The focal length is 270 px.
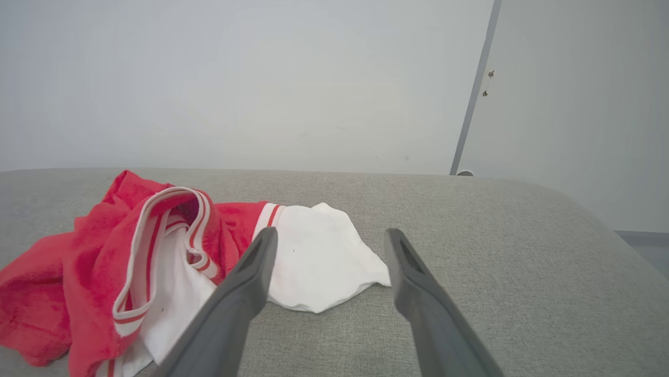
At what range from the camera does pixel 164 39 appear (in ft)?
1.54

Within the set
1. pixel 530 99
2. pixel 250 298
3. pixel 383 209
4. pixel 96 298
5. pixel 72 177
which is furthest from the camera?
pixel 530 99

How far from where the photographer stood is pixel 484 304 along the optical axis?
0.743 feet

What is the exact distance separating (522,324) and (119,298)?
11.26 inches

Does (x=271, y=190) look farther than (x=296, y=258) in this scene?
Yes

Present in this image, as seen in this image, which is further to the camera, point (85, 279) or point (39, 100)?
point (39, 100)

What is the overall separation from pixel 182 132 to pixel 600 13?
83.3 cm

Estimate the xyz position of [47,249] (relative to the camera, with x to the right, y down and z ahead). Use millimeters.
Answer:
(-235, 50, 204)

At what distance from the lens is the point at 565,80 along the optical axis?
0.53m

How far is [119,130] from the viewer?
55.8 centimetres

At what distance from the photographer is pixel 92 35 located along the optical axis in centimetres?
46.4

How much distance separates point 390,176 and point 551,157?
447 mm

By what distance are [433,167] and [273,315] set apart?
48.4 cm

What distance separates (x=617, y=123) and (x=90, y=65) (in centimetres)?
108.4

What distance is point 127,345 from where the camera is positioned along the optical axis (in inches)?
6.07

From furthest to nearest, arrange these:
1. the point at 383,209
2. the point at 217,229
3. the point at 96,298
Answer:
the point at 383,209 > the point at 217,229 > the point at 96,298

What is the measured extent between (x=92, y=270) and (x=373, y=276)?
21.5cm

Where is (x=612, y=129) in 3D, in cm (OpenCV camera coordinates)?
(59.5, -12.6, 56.4)

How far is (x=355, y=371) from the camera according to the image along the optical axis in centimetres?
18.6

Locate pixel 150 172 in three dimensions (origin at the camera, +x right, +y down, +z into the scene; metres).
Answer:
(-0.310, -0.027, 0.441)

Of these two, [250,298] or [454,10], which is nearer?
[250,298]

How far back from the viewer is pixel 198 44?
47.4cm

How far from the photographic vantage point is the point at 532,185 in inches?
16.06
